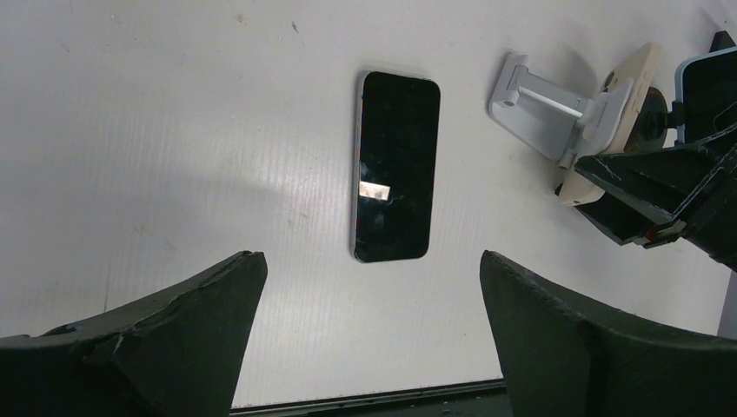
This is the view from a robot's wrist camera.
Ignoring left and right, is the black phone seen at x=395, y=165 up or down from the phone stand seen at x=544, y=93 in the picture?
Down
Using the phone stand seen at x=544, y=93 as the anchor, say whether the black phone seen at x=395, y=165 is right or left of it in the image.
Left
